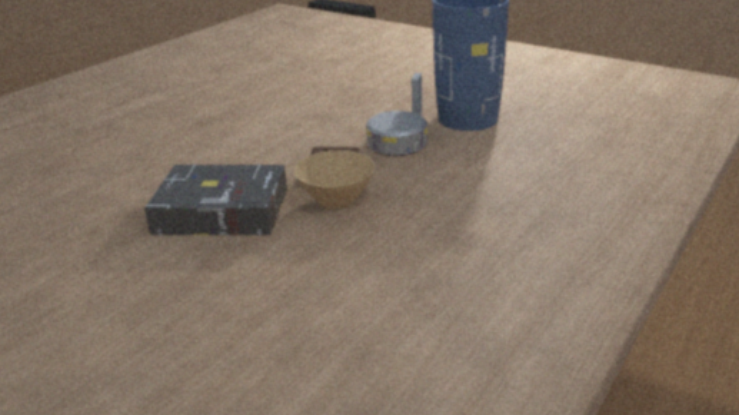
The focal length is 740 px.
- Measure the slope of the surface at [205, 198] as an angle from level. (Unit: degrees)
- 0°
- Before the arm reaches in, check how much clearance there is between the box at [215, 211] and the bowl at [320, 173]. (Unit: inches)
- 0.8 inches
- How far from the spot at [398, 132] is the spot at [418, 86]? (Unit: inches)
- 3.7 inches
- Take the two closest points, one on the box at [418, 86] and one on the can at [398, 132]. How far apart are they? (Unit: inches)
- 0.4 inches
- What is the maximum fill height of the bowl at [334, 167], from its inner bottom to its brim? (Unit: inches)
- 1.5 inches
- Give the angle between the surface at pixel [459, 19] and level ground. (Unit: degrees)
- 90°
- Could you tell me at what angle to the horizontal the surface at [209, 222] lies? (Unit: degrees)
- 90°
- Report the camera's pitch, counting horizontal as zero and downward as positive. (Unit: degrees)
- 29°
